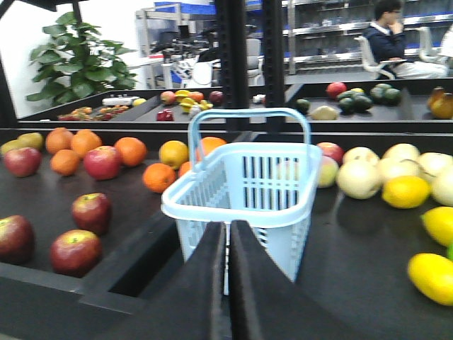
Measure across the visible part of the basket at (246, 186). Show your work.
Actual size ≈ 20.1 cm
Opposite edges: (184, 175), (314, 199)
Size in the image = sqrt((314 - 184)^2 + (199 - 175)^2) = 132 px
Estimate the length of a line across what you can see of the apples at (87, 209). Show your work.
Actual size ≈ 7.4 cm
Opposite edges: (72, 204), (110, 217)
Size in the image = sqrt((110 - 72)^2 + (217 - 204)^2) = 40 px
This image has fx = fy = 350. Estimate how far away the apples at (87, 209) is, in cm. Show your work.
Depth = focal length * actual size / size in the image = 350 * 7.4 / 40 = 64.8 cm
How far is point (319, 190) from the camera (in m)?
0.795
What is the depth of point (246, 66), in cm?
107.4
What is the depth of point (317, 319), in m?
0.065
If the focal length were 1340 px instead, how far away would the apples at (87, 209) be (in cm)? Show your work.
Depth = focal length * actual size / size in the image = 1340 * 7.4 / 40 = 247.9 cm
